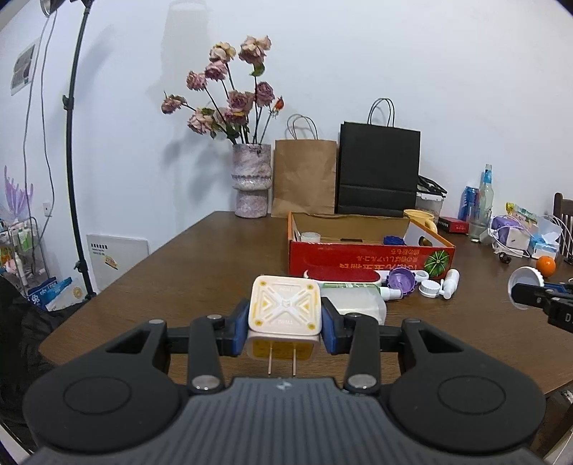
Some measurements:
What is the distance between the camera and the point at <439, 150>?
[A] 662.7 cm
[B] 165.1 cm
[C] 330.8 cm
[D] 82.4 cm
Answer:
[D]
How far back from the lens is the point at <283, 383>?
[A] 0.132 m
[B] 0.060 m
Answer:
[B]
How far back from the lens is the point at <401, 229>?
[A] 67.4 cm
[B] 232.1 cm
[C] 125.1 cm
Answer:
[A]
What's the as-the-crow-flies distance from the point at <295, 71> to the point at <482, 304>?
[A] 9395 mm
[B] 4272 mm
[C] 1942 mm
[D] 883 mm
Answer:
[D]
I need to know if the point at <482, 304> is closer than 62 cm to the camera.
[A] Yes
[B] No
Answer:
[A]
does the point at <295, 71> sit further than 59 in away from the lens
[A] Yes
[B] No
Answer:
[B]
